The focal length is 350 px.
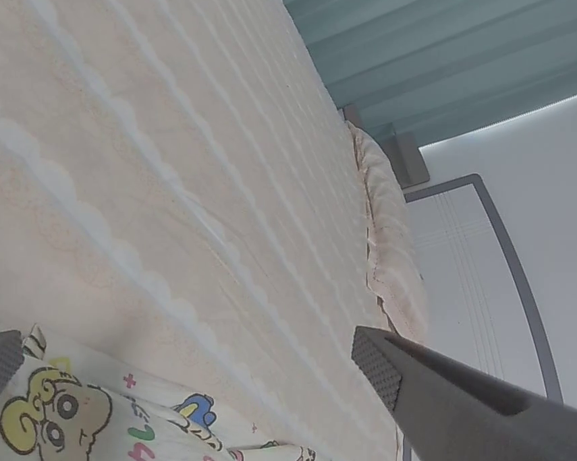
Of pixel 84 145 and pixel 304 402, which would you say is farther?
pixel 304 402

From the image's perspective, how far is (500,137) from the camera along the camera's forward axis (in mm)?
1572

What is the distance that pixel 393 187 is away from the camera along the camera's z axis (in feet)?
4.02

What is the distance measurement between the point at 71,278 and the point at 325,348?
15.16 inches

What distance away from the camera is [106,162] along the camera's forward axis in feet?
0.58

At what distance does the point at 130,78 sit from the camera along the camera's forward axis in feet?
0.69

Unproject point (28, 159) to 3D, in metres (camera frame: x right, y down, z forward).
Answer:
(-0.118, -0.030, 0.129)

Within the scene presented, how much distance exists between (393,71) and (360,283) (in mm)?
1103

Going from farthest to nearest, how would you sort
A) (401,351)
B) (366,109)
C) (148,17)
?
(366,109) > (148,17) > (401,351)

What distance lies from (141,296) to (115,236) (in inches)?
1.47

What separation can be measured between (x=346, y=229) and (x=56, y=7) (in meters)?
0.69

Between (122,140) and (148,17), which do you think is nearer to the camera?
(122,140)

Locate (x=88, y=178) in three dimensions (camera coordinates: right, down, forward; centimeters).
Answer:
(-10.5, -2.5, 16.3)

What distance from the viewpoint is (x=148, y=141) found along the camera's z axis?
0.22 metres

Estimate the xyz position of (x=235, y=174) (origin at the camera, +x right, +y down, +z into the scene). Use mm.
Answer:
(-50, -53, 329)

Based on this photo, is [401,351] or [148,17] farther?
[148,17]

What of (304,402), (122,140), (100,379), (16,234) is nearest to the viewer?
(16,234)

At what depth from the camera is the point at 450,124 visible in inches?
65.84

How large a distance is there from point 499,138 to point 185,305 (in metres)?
1.79

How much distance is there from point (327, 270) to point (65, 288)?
0.44 metres

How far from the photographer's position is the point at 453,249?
1.31m

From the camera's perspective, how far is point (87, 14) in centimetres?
17.7

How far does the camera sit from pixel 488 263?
1.22 metres
